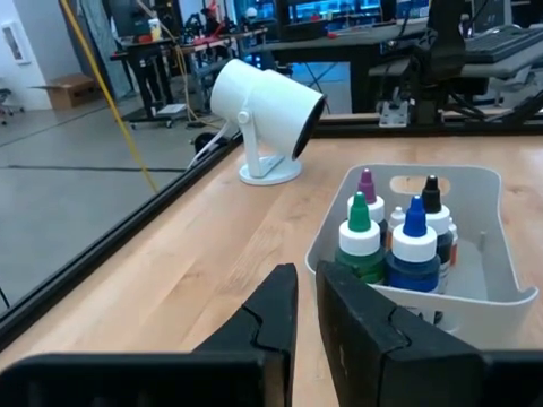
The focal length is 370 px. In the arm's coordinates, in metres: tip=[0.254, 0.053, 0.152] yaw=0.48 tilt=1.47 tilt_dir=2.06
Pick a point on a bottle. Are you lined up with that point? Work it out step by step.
Bottle: at (360, 252)
Spot straight below the gripper: below the image
Offset right in the image ~ 0.043 m
Offset up in the image ~ 0.115 m
Image right, in the arm's axes = (cos(yaw), sin(yaw)) = (cos(0.48), sin(0.48)) = (0.887, 0.462)
Image up, in the arm's axes = (-sin(yaw), cos(yaw)) = (-0.462, 0.887)
Move = offset right * image right + offset up * image up = 0.043 * (0.887, 0.462) + 0.115 * (-0.462, 0.887) = (-0.015, 0.122) m
Target = tip + move = (0.254, 0.053) + (-0.015, 0.122) = (0.239, 0.175) m
Length of the move = sqrt((-0.015)**2 + 0.122**2) = 0.123 m
Lined up (within 0.02 m)? 0.123 >= 0.02, so no
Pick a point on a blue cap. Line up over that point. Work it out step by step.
Blue cap: at (415, 222)
Spot straight below the gripper: below the image
Offset right in the image ~ 0.079 m
Offset up in the image ~ 0.117 m
Image right, in the arm's axes = (cos(yaw), sin(yaw)) = (cos(0.48), sin(0.48)) = (0.887, 0.462)
Image up, in the arm's axes = (-sin(yaw), cos(yaw)) = (-0.462, 0.887)
Move = offset right * image right + offset up * image up = 0.079 * (0.887, 0.462) + 0.117 * (-0.462, 0.887) = (0.016, 0.140) m
Target = tip + move = (0.254, 0.053) + (0.016, 0.140) = (0.270, 0.193) m
Length of the move = sqrt(0.016**2 + 0.140**2) = 0.141 m
Lined up to begin with (within 0.02 m)? 0.141 >= 0.02, so no
